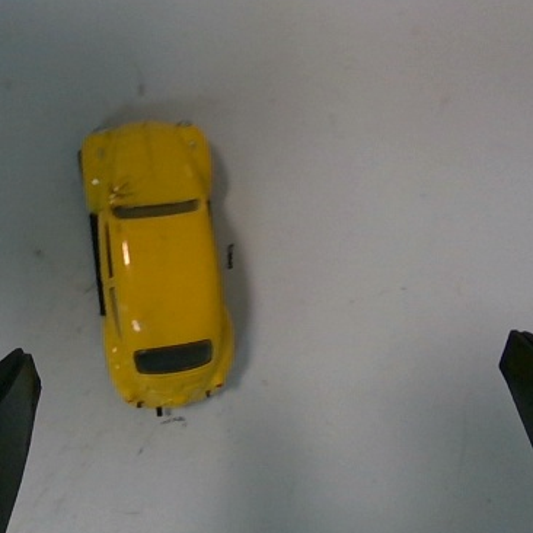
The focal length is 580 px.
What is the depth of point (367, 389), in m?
0.243
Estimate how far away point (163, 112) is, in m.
0.244
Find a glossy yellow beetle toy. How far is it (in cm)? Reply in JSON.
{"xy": [144, 169], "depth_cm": 19.8}
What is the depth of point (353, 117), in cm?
26.0
